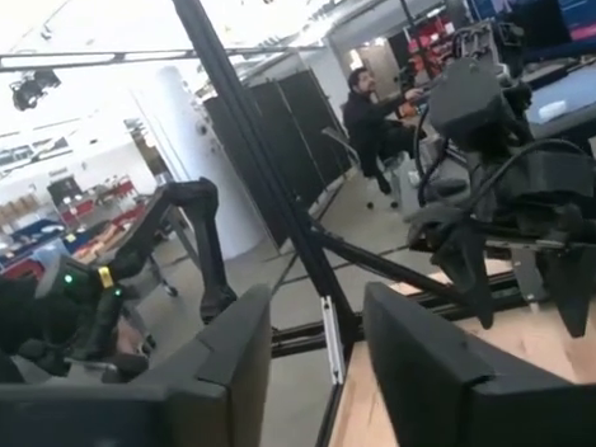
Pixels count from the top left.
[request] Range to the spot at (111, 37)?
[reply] 379.9 centimeters
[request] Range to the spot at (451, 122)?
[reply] 36.1 centimeters
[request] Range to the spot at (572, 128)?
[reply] 92.1 centimeters
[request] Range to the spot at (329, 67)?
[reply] 480.4 centimeters
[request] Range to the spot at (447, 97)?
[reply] 37.1 centimeters
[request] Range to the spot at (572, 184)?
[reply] 32.4 centimeters
